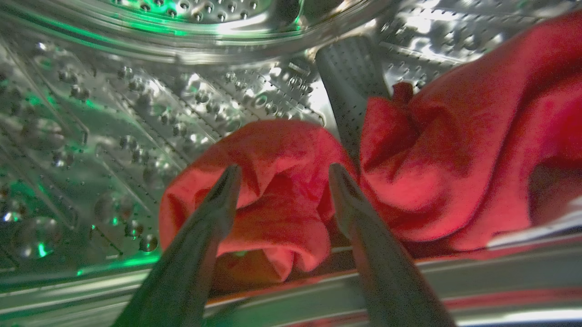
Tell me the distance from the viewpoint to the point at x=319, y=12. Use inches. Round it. 11 in.
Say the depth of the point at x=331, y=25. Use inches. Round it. 11 in.
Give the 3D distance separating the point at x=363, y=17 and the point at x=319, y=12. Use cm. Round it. 5 cm.
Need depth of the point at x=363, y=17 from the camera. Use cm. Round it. 27 cm.
